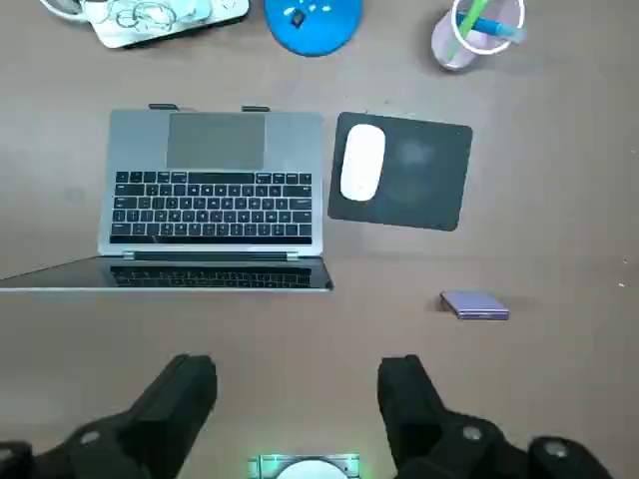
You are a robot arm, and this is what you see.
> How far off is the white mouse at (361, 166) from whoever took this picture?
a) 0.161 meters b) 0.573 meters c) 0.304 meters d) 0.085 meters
b
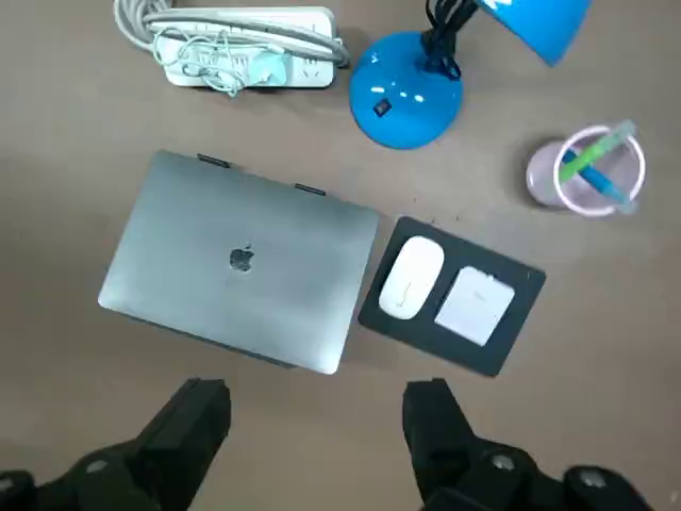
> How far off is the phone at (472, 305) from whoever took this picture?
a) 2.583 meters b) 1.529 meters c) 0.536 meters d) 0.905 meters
c
